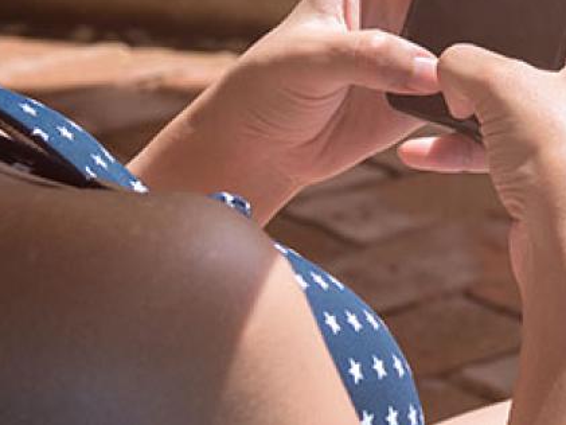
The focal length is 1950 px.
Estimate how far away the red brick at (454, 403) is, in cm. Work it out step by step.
Endpoints: (422, 403), (490, 404)
True size ≈ 8.8 cm
Apparent size = √((490 - 422)² + (404 - 403)²) = 68 px
Depth = focal length × true size / apparent size = 1950 × 8.8 / 68 = 252.4 cm
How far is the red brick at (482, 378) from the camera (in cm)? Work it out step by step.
Endpoints: (454, 380), (518, 362)
True size ≈ 8.8 cm
Apparent size = √((518 - 454)² + (380 - 362)²) = 66 px
Depth = focal length × true size / apparent size = 1950 × 8.8 / 66 = 260.0 cm
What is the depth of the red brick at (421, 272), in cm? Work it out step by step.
Endpoints: (332, 272), (504, 241)
True size ≈ 26.1 cm
Apparent size = √((504 - 332)² + (272 - 241)²) = 175 px
Depth = focal length × true size / apparent size = 1950 × 26.1 / 175 = 290.8 cm
